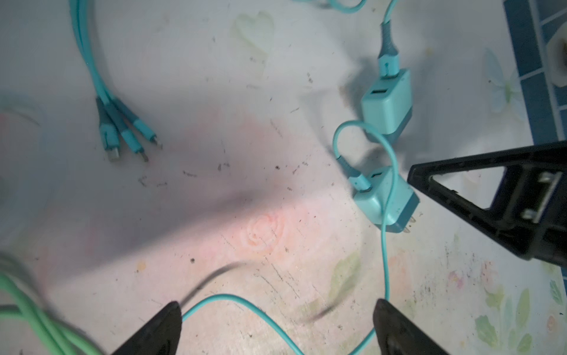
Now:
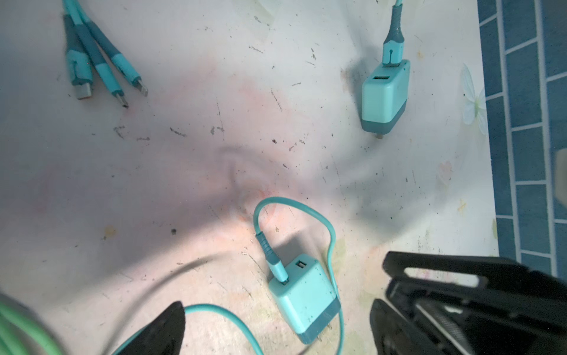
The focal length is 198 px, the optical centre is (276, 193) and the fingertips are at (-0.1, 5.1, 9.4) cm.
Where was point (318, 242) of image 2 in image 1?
[329, 258]
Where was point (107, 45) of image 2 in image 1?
[129, 114]
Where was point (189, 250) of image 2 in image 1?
[207, 276]
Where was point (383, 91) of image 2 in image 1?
[381, 106]
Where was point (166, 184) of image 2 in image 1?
[183, 220]
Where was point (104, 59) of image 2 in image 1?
[127, 126]
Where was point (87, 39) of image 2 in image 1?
[113, 113]
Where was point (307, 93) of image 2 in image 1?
[306, 116]
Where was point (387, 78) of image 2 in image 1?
[385, 91]
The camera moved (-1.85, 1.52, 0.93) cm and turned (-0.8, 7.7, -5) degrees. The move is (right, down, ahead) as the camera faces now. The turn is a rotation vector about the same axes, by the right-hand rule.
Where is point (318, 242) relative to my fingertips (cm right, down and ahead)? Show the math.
Match in image 1: (329, 258)
Lens distortion: small
With the camera's turn undone = (329, 258) rotated by (0.8, -7.7, 5) degrees = (296, 257)
Disparity in x = 296 - 318 = -22 px
Pixels from centre = 296 - 276 = 20 px
Depth = (focal length × move right - pixels from centre × move ahead) / disparity = (198 × (-1.85) - 20 × 0.93) / (-22) = (-366.3 - 18.6) / (-22) = -384.9 / (-22) = 17.5 cm
Right of the camera ≈ 3.7 cm
Down from the camera ≈ 4.0 cm
From the fingertips = (right, down, depth) - fingertips = (3.7, 4.0, 17.5) - (-0.1, 5.1, 9.4) = (3.8, -1.1, 8.1) cm
Would closing now pinch that exact spot? no
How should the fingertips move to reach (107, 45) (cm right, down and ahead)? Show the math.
Match in image 1: (129, 114)
Lens distortion: small, but non-square pixels can throw off triangulation
Depth by eye ≈ 11.1 cm
Right of the camera ≈ -9.3 cm
Down from the camera ≈ -7.8 cm
From the fingertips = (right, down, depth) - fingertips = (-9.3, -7.8, 11.1) - (-0.1, 5.1, 9.4) = (-9.2, -12.9, 1.7) cm
Would closing now pinch that exact spot? no
